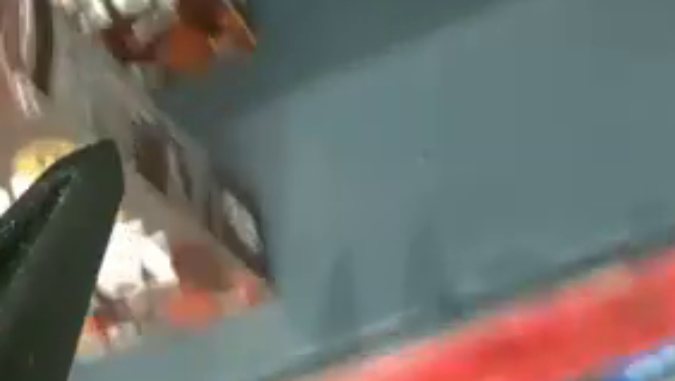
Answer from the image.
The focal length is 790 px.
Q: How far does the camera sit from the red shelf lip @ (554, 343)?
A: approximately 0.283 meters
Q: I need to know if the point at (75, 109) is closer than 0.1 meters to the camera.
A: no
